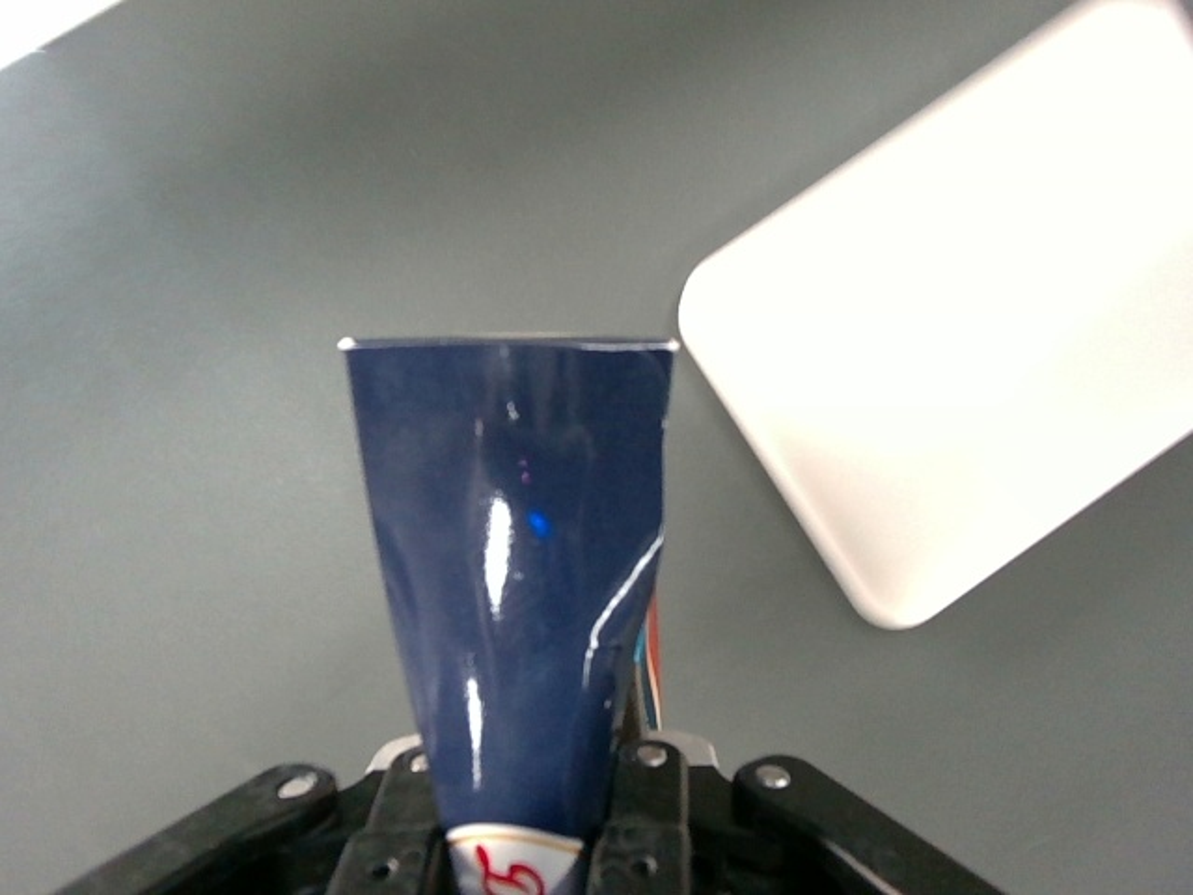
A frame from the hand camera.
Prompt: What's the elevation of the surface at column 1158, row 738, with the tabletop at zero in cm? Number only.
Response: 0.0

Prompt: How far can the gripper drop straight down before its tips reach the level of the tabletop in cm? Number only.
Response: 30.5

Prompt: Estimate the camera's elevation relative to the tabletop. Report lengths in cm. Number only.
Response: 46.7

